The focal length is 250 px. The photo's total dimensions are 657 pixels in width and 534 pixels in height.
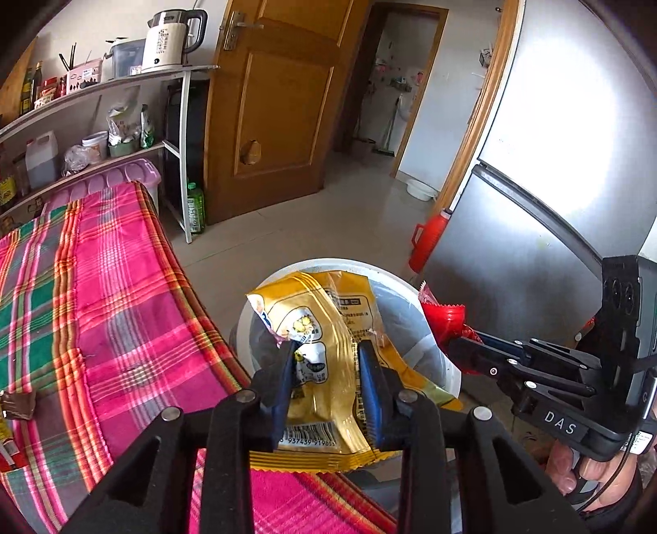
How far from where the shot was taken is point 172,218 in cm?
105.3

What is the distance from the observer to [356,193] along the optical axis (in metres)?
1.74

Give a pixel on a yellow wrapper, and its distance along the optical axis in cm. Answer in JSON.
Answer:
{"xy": [324, 328], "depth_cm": 11.9}

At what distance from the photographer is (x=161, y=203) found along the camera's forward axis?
107.6 cm

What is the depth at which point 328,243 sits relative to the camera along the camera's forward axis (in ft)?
3.93

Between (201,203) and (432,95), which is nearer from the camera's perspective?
(201,203)

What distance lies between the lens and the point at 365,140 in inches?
108.42

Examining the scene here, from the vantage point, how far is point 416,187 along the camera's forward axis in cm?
203.1

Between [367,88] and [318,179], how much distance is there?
6.181 ft

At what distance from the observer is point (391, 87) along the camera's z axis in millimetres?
2539

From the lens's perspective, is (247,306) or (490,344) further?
(247,306)

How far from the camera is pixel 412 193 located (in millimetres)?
2049

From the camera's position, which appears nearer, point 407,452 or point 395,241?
point 407,452

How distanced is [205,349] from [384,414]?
13.4 cm

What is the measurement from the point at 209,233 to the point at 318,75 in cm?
94.7

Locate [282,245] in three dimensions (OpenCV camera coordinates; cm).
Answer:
(-18.9, -16.2, 110.5)

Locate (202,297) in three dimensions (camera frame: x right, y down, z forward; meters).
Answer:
(-0.429, 0.052, 0.811)

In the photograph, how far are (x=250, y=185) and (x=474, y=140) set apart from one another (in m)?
1.05
